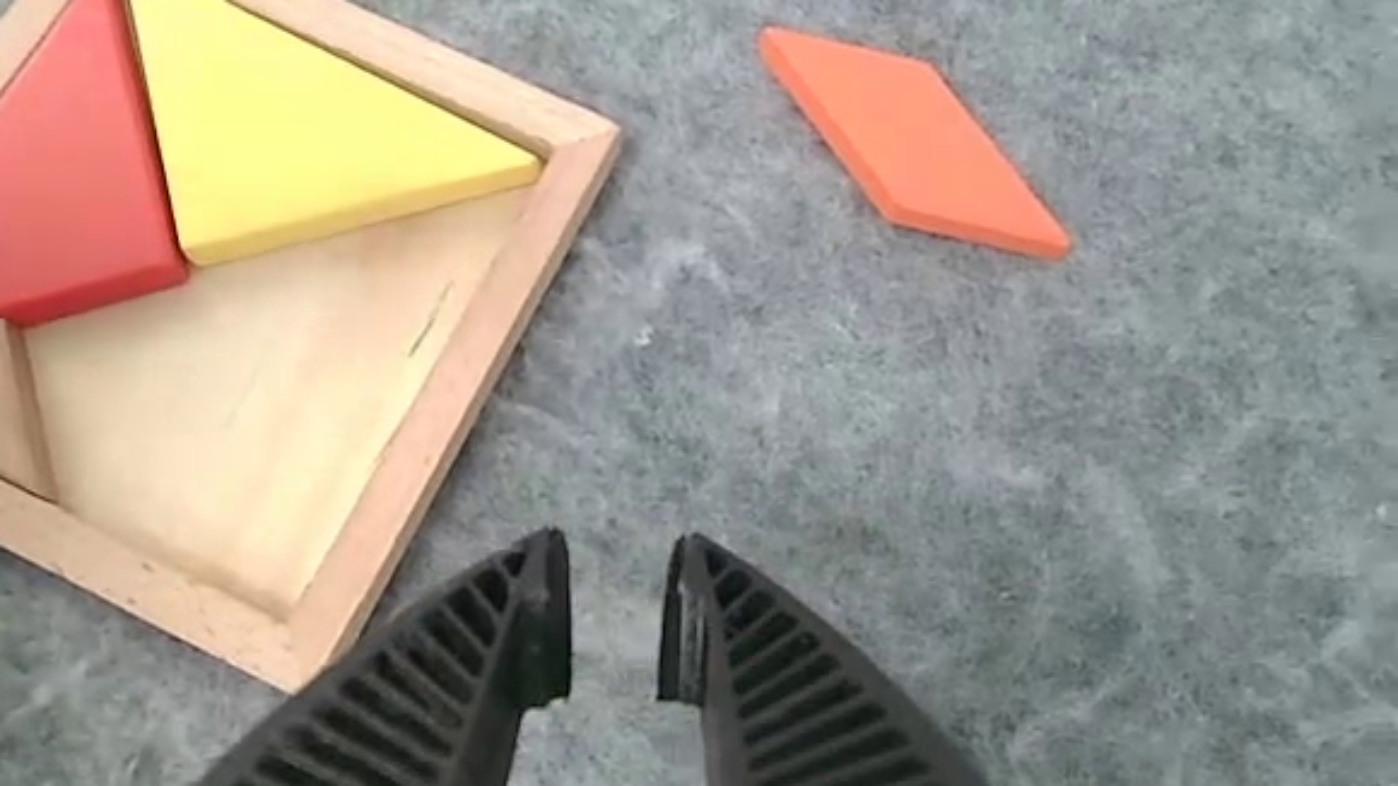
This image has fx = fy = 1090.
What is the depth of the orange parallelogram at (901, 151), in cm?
23.8
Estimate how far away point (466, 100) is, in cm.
21.9
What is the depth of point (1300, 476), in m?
0.21
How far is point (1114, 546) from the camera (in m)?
0.20
